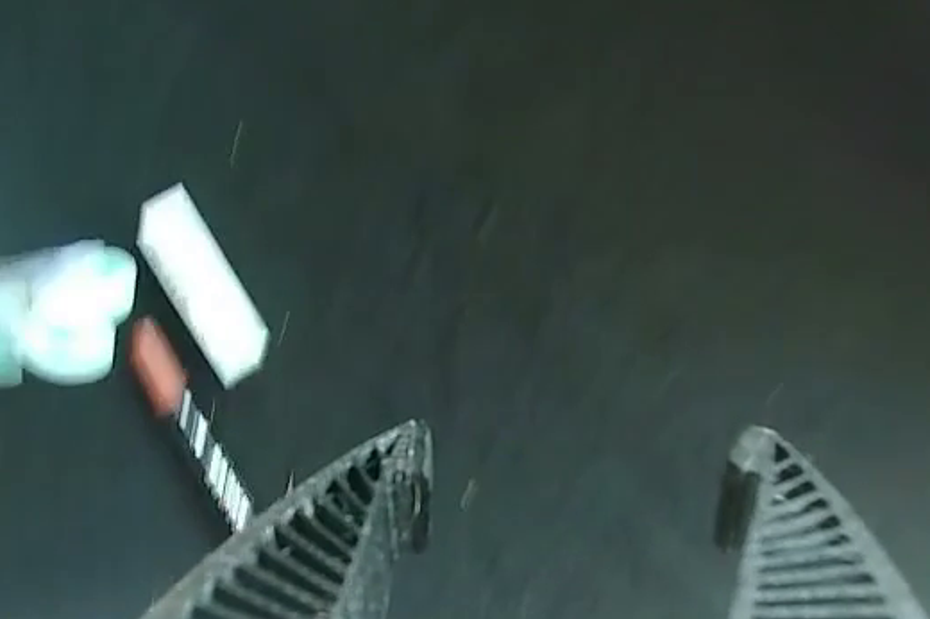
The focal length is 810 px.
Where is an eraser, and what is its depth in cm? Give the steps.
Location: (201, 285)
Edge pixels: (150, 199), (253, 370)
Size in pixels = √((253 - 150)² + (370 - 199)²) = 200 px
Real size ≈ 7.6 cm
Depth = focal length × real size / size in pixels = 810 × 7.6 / 200 = 30.8 cm
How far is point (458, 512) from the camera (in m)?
0.316
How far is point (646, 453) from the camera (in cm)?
33.7
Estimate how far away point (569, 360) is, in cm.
33.7
